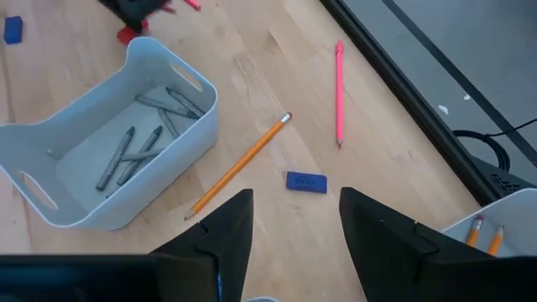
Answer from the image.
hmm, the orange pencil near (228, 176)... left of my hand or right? Left
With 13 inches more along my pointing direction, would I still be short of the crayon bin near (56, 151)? No
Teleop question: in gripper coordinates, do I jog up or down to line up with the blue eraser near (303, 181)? Down
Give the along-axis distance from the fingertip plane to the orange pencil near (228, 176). Around 7.9 inches
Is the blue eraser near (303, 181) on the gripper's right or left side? Right
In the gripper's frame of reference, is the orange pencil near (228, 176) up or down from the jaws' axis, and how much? Down by 3.4 inches
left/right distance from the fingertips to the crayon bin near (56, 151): Left by 10.4 inches
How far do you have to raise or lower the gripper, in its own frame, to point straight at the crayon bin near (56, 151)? Down by 2.2 inches
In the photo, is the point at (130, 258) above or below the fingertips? Below
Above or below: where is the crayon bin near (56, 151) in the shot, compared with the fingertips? Above
